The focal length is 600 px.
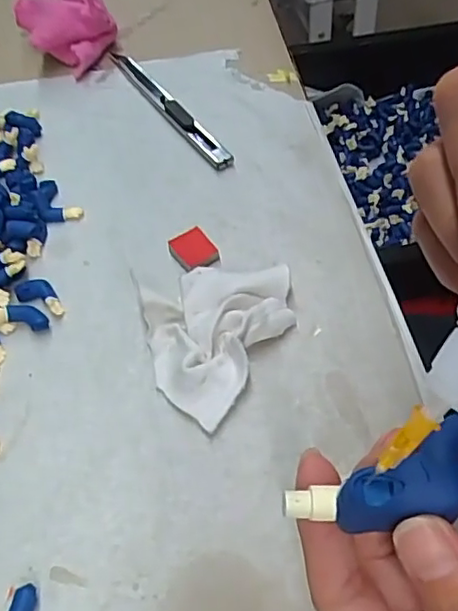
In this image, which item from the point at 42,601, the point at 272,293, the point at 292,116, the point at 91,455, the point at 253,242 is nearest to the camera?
the point at 42,601

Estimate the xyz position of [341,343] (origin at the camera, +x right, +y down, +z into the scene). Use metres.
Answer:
(0.050, 0.017, 0.268)

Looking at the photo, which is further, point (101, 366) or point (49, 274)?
point (49, 274)

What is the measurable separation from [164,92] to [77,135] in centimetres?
5.9

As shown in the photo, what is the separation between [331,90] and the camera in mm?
670

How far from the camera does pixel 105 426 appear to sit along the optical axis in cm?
25.6

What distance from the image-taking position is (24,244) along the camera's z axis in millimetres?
308

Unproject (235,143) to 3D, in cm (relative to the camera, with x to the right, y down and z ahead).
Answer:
(0.4, -9.2, 34.3)

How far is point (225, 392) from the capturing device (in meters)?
0.26

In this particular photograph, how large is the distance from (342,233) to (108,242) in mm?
121

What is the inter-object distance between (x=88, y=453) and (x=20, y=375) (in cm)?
5.3

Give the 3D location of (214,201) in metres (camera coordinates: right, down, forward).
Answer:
(-0.008, -0.056, 0.325)

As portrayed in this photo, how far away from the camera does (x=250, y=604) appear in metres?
0.21

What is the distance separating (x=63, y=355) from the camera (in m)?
0.28

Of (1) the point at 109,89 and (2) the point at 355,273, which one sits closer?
(2) the point at 355,273

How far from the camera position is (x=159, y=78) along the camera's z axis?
1.266ft

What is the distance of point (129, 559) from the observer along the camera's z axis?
0.734 ft

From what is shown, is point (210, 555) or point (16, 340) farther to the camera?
point (16, 340)

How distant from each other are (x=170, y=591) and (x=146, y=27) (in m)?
0.37

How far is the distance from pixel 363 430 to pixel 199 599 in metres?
0.09

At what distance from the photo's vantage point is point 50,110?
1.238 ft

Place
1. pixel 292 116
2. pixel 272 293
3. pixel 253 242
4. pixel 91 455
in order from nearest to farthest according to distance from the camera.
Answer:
1. pixel 91 455
2. pixel 272 293
3. pixel 253 242
4. pixel 292 116

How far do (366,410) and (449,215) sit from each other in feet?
0.39
